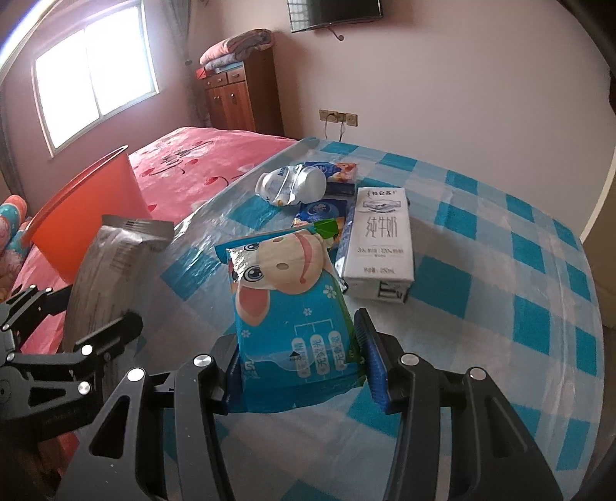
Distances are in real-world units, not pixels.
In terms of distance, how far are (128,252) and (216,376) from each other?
0.114 m

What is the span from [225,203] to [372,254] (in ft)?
0.693

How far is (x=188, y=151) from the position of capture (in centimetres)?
84.8

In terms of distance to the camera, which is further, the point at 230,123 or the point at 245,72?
the point at 230,123

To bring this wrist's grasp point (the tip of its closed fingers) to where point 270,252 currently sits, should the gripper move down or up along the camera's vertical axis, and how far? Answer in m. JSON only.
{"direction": "up", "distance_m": 0.038}

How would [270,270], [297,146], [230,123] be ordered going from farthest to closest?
[230,123] > [297,146] > [270,270]

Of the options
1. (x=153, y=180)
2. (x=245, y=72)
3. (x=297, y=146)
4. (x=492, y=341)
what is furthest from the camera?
(x=245, y=72)

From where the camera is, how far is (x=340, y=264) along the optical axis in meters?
0.187

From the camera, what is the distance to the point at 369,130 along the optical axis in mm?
1417

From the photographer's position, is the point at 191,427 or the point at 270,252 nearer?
the point at 191,427

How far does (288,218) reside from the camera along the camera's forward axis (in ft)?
0.886

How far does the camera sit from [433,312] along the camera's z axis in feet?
0.578

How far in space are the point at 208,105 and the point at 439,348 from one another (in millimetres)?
2787

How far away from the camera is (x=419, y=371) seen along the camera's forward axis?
67 millimetres

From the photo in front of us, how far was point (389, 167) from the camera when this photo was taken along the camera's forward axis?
1.136ft

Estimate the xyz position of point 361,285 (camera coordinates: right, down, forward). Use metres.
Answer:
(0.040, 0.024, 0.181)

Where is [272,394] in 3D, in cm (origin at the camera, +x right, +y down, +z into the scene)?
(-1.4, 5.2, 7.6)

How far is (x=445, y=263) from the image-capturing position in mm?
209

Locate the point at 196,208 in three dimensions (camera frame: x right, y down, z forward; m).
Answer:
(-0.283, -0.115, 0.531)

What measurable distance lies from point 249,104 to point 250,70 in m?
0.305

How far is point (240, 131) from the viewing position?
917 millimetres

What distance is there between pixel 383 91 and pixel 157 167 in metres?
1.308

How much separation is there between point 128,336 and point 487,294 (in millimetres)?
290

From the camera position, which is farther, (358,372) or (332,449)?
(332,449)

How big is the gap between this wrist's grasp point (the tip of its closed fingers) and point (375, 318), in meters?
0.071

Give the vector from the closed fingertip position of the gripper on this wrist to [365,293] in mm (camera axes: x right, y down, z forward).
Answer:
(43, -5, 57)

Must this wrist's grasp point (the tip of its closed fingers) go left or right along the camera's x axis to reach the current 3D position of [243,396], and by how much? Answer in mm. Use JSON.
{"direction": "left", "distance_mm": 26}
